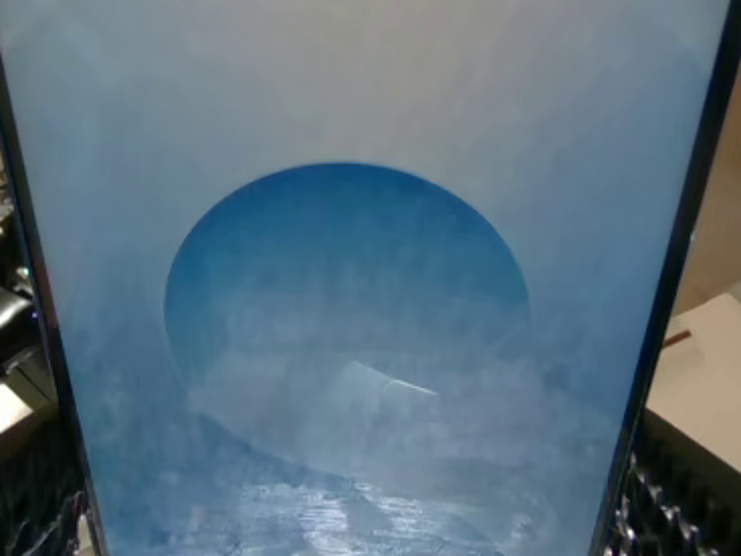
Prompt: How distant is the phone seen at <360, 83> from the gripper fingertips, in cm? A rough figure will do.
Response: The gap is 5 centimetres.

